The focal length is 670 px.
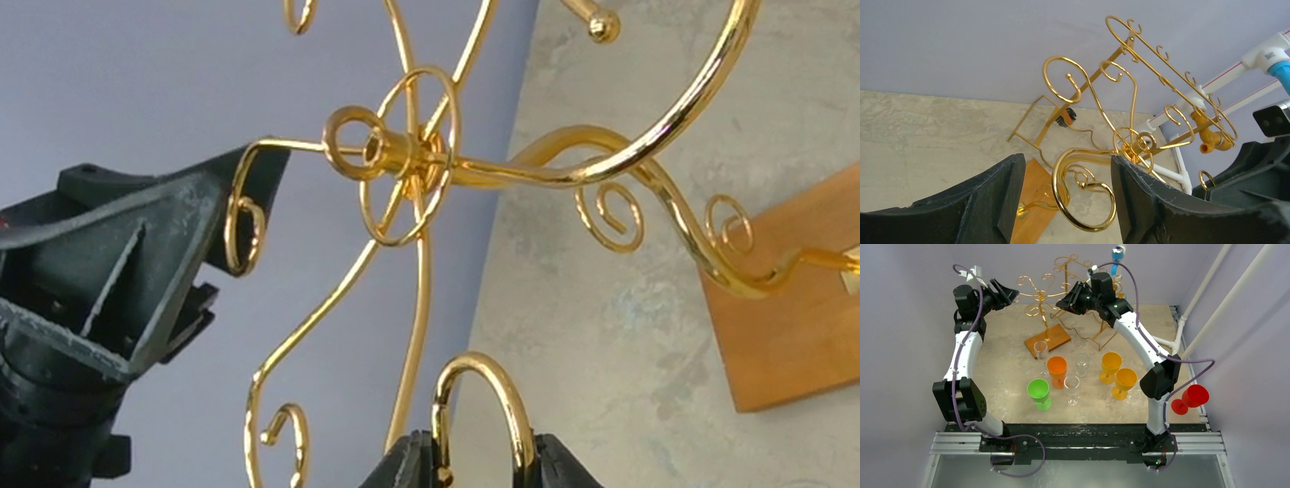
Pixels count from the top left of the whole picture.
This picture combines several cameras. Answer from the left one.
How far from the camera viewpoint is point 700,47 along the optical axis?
1.698ft

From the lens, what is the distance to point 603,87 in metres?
0.609

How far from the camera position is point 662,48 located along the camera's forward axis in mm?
552

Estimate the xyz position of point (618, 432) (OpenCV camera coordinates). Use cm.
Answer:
(15.6, 15.6, 53.4)

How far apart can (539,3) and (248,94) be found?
1.047 feet

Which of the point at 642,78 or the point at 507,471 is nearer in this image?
the point at 642,78

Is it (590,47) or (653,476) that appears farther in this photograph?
(590,47)

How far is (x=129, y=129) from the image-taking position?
589 mm

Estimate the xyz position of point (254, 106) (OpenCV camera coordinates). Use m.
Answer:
(-0.156, -0.123, 0.631)

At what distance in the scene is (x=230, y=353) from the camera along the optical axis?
65.5cm

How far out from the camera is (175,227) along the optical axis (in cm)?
26.5

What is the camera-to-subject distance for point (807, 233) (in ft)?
1.305

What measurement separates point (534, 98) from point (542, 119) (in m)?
0.032

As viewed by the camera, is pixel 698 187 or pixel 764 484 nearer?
pixel 764 484

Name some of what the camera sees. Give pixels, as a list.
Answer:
- gold wire wine glass rack (399,147)

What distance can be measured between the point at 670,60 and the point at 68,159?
0.494 metres

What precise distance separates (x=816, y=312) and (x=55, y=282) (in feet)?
1.303

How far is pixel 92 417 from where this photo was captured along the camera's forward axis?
332mm
